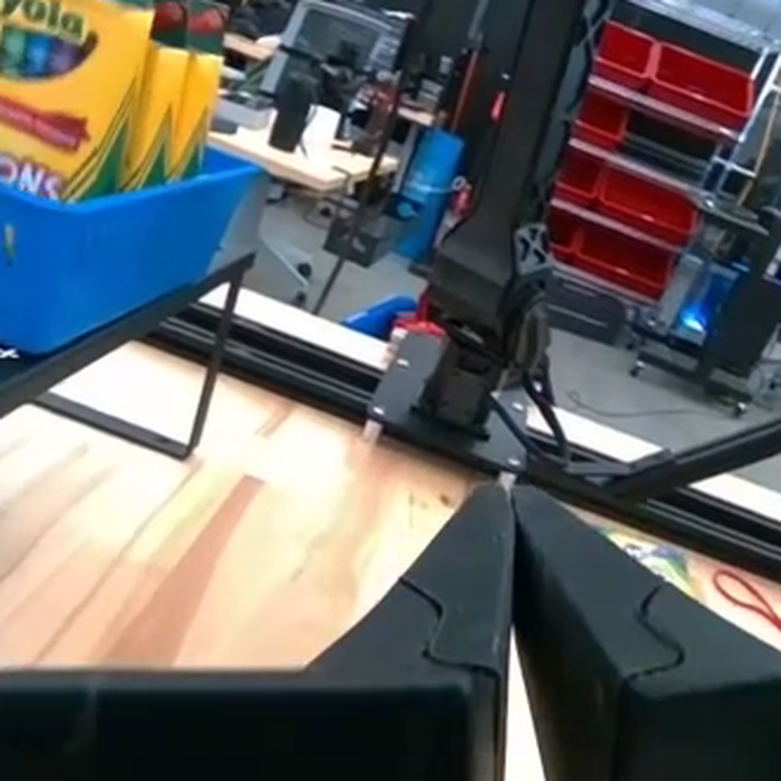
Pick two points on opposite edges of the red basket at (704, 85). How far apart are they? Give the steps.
Real span ≈ 51.4 cm
Opposite edges: (655, 70), (752, 106)
Apparent span = √((752 - 655)² + (106 - 70)²) = 103 px
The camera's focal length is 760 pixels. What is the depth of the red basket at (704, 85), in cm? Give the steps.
Depth = focal length · real span / apparent span = 760 · 51.4 / 103 = 379.3 cm
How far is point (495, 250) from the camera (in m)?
0.509
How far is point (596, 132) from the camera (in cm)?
398.9
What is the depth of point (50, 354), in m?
0.254
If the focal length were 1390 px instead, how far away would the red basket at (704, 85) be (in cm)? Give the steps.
Depth = focal length · real span / apparent span = 1390 · 51.4 / 103 = 693.7 cm
